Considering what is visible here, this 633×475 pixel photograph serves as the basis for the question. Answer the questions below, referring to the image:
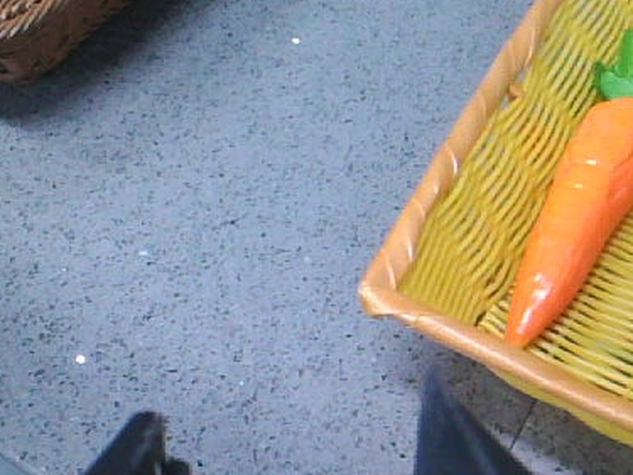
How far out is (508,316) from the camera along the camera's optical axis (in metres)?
0.35

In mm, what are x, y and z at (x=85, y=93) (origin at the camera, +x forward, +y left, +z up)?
(479, 134, 83)

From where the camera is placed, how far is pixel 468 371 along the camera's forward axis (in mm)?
355

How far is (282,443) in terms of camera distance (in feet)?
1.10

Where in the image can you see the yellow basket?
(454, 310)

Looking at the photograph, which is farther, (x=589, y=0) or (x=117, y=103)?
(x=117, y=103)

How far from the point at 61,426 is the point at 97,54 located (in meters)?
0.25

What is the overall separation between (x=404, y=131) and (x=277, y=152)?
0.229 ft

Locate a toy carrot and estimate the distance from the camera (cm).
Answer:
(583, 213), 36.2 cm

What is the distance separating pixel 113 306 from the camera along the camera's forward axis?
0.38m

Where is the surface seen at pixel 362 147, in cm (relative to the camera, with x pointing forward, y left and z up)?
(44.6, -2.4, 4.8)

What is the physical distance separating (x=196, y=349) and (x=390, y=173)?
0.14m

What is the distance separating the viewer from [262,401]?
349mm

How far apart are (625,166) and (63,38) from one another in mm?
302

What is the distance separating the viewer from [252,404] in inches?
13.71

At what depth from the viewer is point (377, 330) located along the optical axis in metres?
0.37

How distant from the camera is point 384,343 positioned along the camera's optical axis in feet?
1.20

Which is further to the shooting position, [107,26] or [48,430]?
[107,26]

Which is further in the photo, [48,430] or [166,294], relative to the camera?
[166,294]
